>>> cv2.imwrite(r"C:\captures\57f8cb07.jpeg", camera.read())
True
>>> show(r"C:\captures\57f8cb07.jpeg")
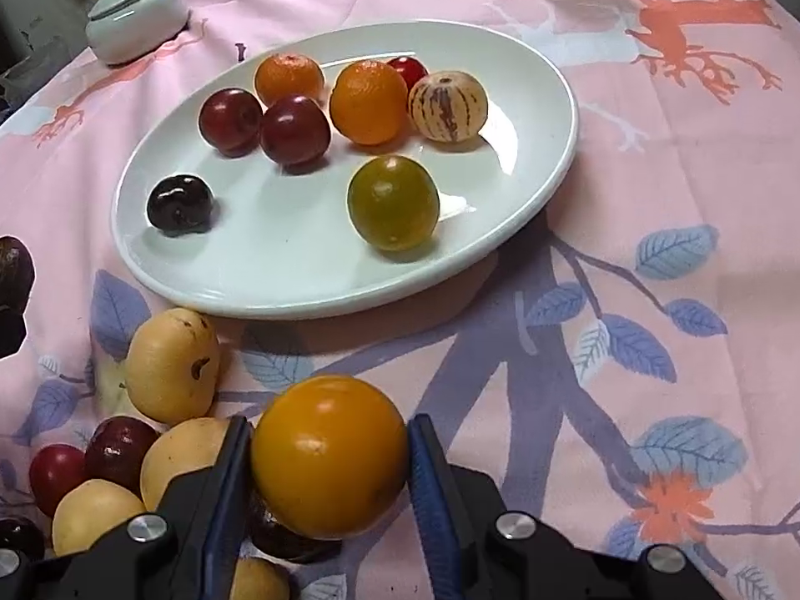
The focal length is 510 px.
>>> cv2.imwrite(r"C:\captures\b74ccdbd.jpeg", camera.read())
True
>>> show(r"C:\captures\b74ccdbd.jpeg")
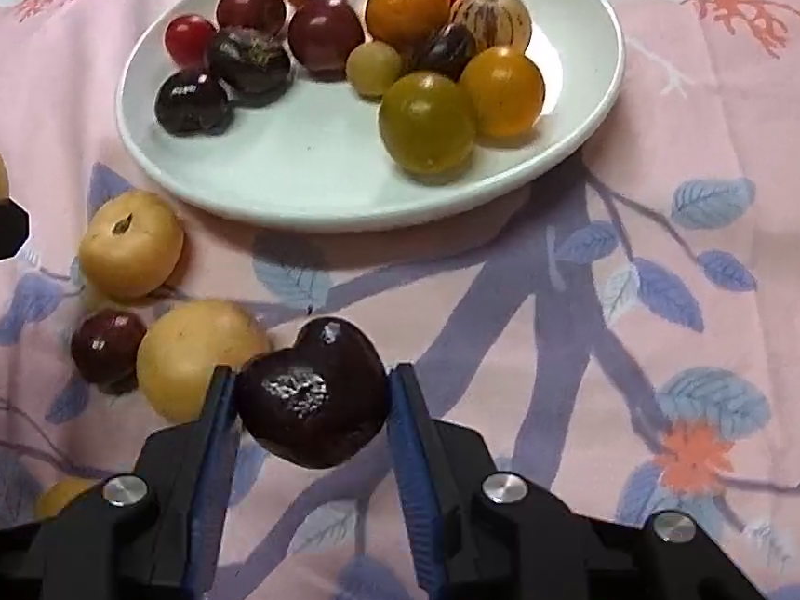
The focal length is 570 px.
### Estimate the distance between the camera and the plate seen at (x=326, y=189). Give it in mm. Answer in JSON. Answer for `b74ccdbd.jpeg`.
{"answer_mm": 239}

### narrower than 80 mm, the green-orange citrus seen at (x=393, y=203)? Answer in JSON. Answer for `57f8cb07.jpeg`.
{"answer": true}

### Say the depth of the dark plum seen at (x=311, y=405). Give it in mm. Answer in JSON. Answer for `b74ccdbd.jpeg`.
{"answer_mm": 114}

